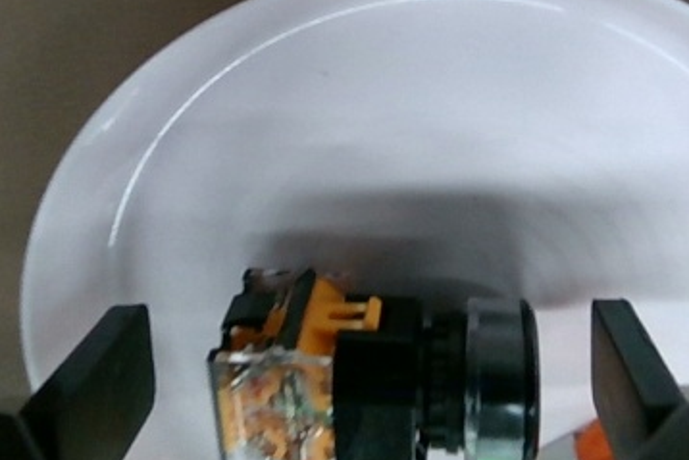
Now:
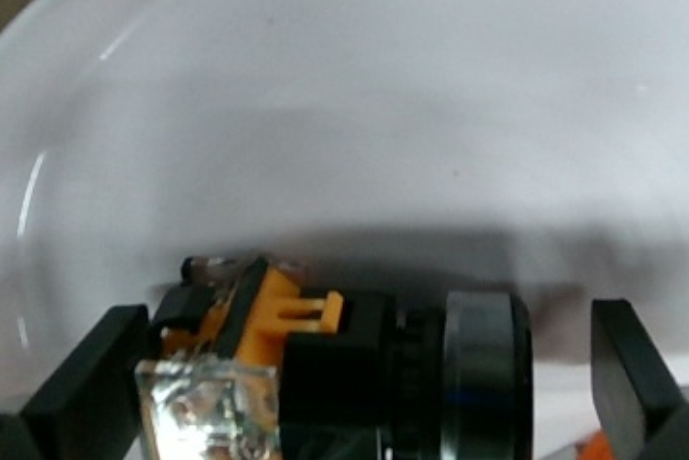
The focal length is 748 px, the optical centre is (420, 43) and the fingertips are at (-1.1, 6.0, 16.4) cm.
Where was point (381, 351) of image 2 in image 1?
[414, 346]
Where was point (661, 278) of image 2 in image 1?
[643, 273]
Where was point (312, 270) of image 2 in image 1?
[353, 279]
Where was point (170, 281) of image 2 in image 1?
[236, 288]
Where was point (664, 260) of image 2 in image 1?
[646, 261]
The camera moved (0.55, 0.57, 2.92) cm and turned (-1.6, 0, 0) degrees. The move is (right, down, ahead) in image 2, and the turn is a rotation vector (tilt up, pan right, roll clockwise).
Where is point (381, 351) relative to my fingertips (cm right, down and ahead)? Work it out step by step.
In image 1: (414, 346)
Lens distortion: small
Without the rotation = (414, 346) rotated by (1.6, 0, 0) degrees = (414, 322)
Shift in x = 414 - 381 = 33 px
Pixels from centre = 414 - 420 = -6 px
Depth = (focal length * move right - pixels from centre * move ahead) / shift = (748 * 0.55 - (-6) * 2.92) / 33 = (411.4 - (-17.52)) / 33 = 428.92 / 33 = 13.0 cm
Right of the camera = (x - centre x) * depth / focal length = (381 - 420) * 13.0 / 748 = -0.7 cm
Down from the camera = (y - centre y) * depth / focal length = (351 - 43) * 13.0 / 748 = 5.4 cm
From the fingertips = (right, down, depth) - fingertips = (-0.7, 5.4, 13.0) - (-1.1, 6.0, 16.4) = (0.4, -0.6, -3.4) cm
Between the fingers? maybe
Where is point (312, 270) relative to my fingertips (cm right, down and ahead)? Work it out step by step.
In image 1: (353, 279)
Lens distortion: small
Without the rotation = (353, 279) rotated by (1.6, 0, 0) degrees = (354, 256)
Shift in x = 354 - 312 = 42 px
Pixels from centre = 354 - 420 = -66 px
Depth = (focal length * move right - pixels from centre * move ahead) / shift = (748 * 0.55 - (-66) * 2.92) / 42 = (411.4 - (-192.72)) / 42 = 604.12 / 42 = 14.4 cm
Right of the camera = (x - centre x) * depth / focal length = (312 - 420) * 14.4 / 748 = -2.1 cm
Down from the camera = (y - centre y) * depth / focal length = (270 - 43) * 14.4 / 748 = 4.4 cm
From the fingertips = (right, down, depth) - fingertips = (-2.1, 4.4, 14.4) - (-1.1, 6.0, 16.4) = (-1.0, -1.6, -2.0) cm
Between the fingers? no
